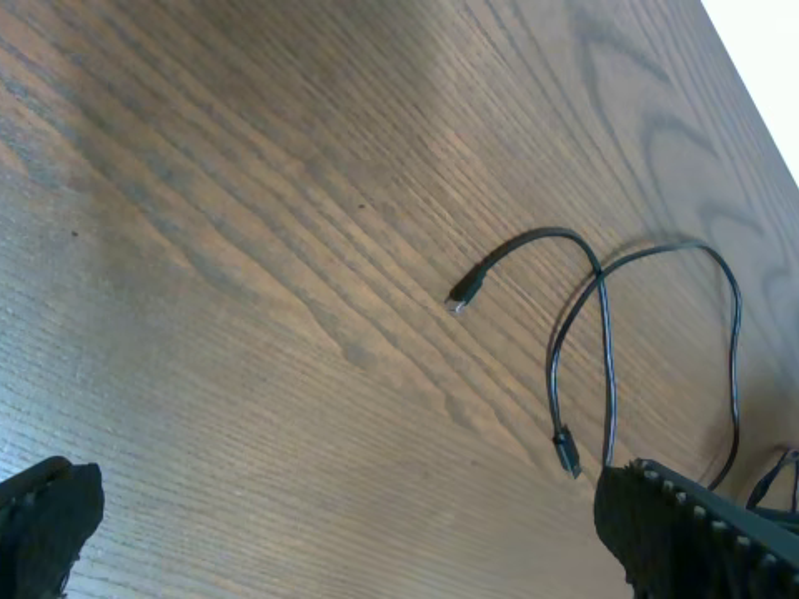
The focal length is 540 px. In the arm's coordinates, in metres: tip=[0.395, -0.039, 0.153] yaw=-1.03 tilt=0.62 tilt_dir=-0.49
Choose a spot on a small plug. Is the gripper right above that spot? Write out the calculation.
Small plug: pixel (565, 440)
Where the gripper would land: (151, 328)
Gap right in the picture ≈ 0.277 m
Gap up in the picture ≈ -0.107 m
Picture right, in the arm's axes = (cos(yaw), sin(yaw)) = (cos(-1.03), sin(-1.03)) = (0.515, -0.857)
Picture up, in the arm's axes = (-sin(yaw), cos(yaw)) = (0.857, 0.515)
Move = gap right × picture right + gap up × picture up = 0.277 × (0.515, -0.857) + (-0.107) × (0.857, 0.515) = (0.051, -0.292) m
New position = tip + move = (0.395, -0.039) + (0.051, -0.292) = (0.446, -0.331) m
Distance to move = √(0.051² + (-0.292)²) = 0.296 m
Lined up (within 0.02 m)? 0.296 ≥ 0.02, so no
